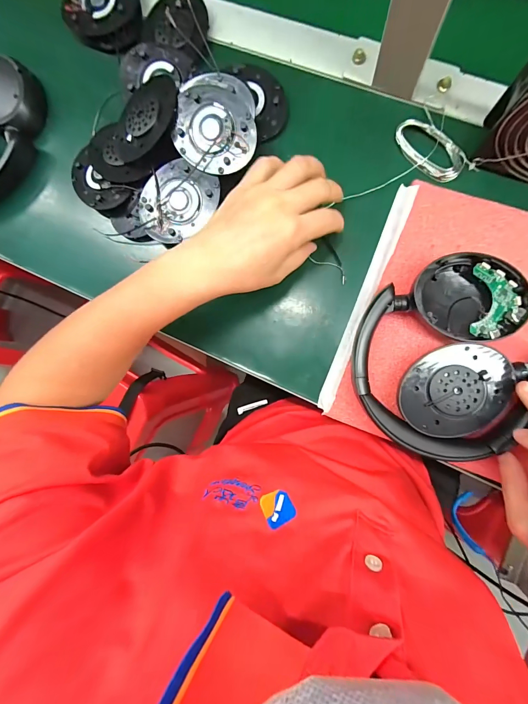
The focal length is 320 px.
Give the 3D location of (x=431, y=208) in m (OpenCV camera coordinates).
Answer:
(0.153, -0.132, 0.291)

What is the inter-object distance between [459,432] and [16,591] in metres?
0.307

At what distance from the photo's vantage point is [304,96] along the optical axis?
1.020 feet

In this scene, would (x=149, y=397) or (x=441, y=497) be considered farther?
(x=149, y=397)

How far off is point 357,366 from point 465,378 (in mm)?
85

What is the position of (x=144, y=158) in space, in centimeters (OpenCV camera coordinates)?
(-11.7, -18.9, 31.0)

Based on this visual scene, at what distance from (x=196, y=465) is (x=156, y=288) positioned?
0.501 ft

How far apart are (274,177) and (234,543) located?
10.48 inches

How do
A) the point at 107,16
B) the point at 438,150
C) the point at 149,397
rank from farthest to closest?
the point at 149,397 > the point at 107,16 > the point at 438,150

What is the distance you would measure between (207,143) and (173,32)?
0.423ft

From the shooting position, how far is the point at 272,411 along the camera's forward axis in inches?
18.09

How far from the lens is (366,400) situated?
27.4cm

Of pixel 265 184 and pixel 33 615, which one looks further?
pixel 265 184

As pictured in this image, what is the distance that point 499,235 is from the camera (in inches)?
11.20

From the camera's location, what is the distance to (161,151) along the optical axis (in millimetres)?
305

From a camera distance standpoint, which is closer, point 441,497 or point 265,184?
point 265,184

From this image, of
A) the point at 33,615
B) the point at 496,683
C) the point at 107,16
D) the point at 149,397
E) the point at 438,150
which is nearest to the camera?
the point at 33,615

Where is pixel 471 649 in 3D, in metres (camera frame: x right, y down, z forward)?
(0.137, 0.195, 0.209)

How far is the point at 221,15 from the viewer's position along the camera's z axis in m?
0.320

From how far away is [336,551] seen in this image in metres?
0.222

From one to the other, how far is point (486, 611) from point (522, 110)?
371 millimetres

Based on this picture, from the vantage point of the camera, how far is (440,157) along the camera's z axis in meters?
0.295

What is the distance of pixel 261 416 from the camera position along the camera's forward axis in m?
0.445
